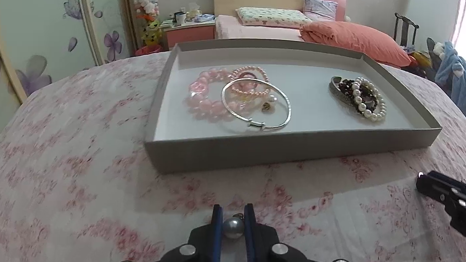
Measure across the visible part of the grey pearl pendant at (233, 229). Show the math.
Real size ~ 1.5 cm
Opposite edges: (233, 214), (233, 239)
Size in the image = 239 - 214 = 25 px
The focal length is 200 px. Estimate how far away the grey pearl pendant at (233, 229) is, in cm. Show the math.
Distance = focal length * real size / size in the image = 200 * 1.5 / 25 = 12.0 cm
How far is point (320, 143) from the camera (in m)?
0.14
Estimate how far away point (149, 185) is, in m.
0.14
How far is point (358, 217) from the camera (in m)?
0.12
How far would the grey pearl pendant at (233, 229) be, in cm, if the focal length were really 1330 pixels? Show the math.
Distance = focal length * real size / size in the image = 1330 * 1.5 / 25 = 79.8 cm
